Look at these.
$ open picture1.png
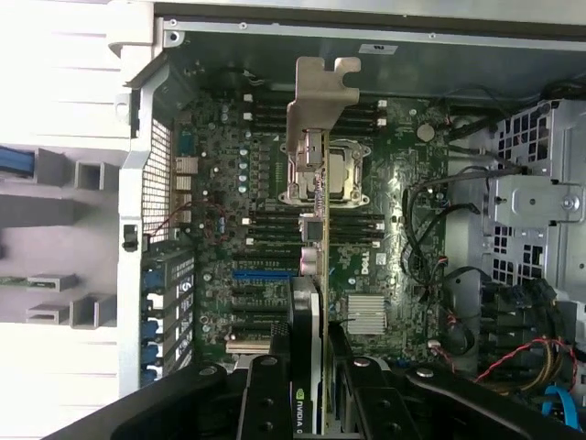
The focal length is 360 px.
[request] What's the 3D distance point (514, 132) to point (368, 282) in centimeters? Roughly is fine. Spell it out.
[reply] twenty-three centimetres
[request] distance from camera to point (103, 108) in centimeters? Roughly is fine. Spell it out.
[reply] forty-two centimetres
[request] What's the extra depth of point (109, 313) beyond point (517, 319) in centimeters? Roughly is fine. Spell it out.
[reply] six centimetres
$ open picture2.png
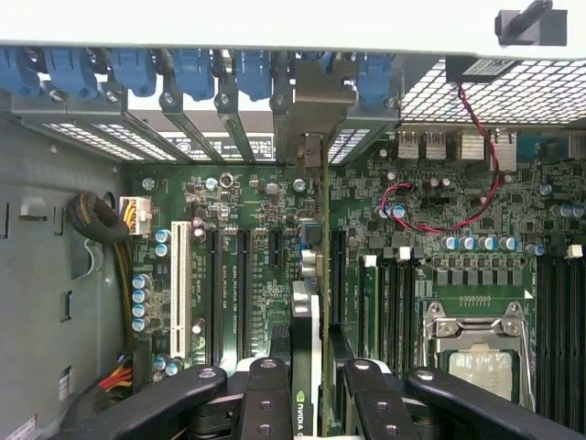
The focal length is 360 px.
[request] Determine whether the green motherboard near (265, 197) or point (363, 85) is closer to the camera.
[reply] point (363, 85)
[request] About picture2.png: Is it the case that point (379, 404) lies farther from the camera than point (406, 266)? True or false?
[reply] false
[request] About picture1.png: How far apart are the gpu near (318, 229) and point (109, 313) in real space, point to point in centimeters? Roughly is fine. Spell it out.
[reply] thirty-five centimetres
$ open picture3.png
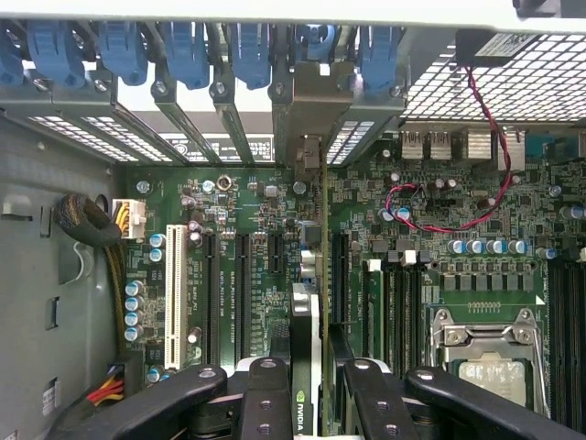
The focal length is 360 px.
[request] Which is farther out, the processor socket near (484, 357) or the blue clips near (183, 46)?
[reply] the processor socket
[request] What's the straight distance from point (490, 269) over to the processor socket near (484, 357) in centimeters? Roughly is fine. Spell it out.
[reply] six centimetres
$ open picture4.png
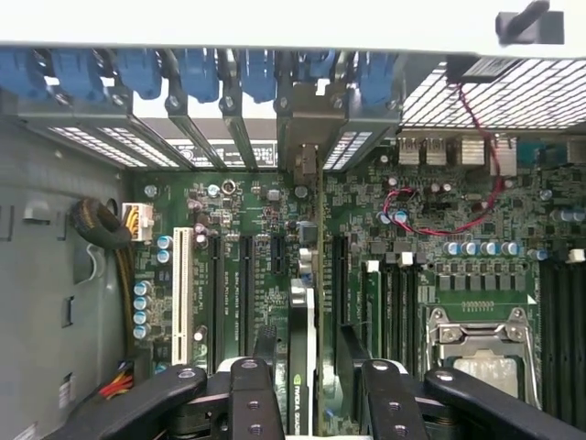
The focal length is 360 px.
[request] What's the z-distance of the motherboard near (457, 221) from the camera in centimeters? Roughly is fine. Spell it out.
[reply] twenty-five centimetres
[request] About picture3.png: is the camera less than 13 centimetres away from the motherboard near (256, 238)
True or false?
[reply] false
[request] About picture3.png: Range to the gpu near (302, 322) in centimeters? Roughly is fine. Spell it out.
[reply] fourteen centimetres
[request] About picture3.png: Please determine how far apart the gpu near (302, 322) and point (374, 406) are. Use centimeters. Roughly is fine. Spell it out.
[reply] six centimetres
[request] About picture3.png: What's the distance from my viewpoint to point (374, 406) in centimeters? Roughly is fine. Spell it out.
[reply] eight centimetres
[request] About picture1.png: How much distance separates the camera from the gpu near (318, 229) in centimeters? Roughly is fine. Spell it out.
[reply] fifteen centimetres
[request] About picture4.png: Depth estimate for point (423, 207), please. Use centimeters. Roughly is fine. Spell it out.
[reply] twenty-four centimetres
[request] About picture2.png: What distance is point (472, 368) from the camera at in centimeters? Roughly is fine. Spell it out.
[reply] twenty-four centimetres
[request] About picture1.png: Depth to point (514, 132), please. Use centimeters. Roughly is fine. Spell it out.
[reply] thirty-nine centimetres
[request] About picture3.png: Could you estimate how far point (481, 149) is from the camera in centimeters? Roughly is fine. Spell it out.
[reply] twenty-one centimetres
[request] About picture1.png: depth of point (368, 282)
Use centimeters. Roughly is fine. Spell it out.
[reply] forty-one centimetres
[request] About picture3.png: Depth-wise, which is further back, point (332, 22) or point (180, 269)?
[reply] point (180, 269)
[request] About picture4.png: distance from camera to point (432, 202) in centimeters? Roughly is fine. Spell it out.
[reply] twenty-four centimetres
